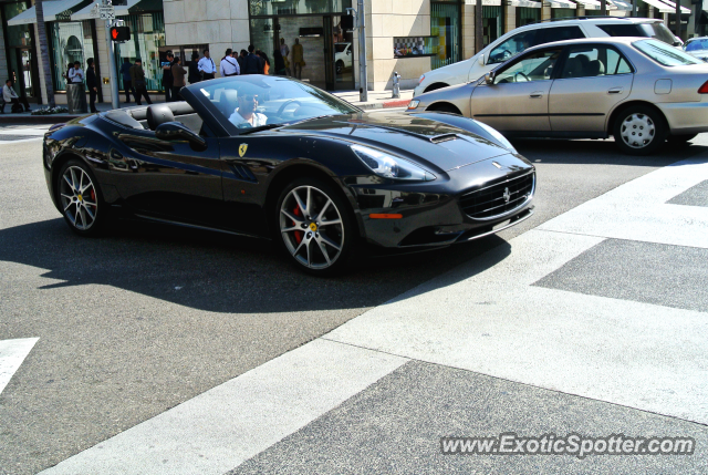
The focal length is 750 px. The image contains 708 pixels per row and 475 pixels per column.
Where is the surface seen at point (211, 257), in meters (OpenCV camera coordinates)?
(-1.11, 0.16, 5.86)

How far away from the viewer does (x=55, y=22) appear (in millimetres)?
31359

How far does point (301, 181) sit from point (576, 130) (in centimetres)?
591

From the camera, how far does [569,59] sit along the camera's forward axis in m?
9.93

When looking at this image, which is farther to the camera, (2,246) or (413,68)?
(413,68)

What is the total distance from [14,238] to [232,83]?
101 inches

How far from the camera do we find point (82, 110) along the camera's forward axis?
23516mm

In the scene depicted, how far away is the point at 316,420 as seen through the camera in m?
3.14

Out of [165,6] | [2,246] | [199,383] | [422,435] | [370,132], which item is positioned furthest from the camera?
[165,6]

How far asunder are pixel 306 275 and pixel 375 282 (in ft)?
1.71

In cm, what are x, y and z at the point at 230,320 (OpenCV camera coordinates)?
(-72, 48, 439)

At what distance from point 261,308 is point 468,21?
29565 mm

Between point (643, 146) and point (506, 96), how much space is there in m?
1.91

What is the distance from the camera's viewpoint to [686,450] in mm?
2766

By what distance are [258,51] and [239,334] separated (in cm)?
2132

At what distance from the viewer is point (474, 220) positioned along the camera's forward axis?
4836 mm

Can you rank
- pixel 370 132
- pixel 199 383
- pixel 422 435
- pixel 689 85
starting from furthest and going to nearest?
pixel 689 85 > pixel 370 132 > pixel 199 383 > pixel 422 435

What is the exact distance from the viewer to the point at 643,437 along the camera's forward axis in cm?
287

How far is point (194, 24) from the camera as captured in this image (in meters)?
27.6

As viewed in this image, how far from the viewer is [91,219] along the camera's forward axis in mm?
6562

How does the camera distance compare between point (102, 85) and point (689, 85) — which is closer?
point (689, 85)

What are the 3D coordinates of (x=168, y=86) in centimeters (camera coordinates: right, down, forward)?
(-598, -486, 2425)

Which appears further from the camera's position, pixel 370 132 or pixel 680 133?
pixel 680 133
